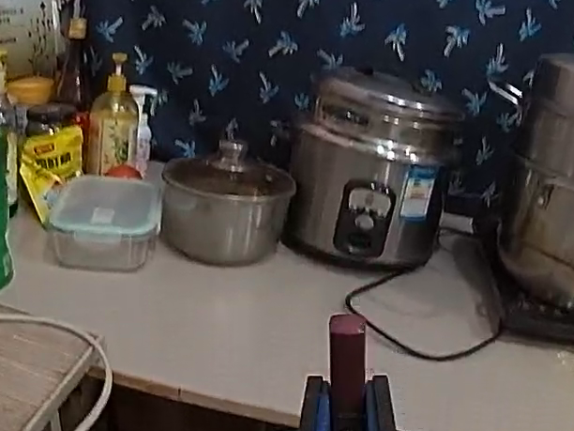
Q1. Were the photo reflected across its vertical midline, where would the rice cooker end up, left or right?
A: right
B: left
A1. B

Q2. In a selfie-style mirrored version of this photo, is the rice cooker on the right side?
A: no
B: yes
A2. A

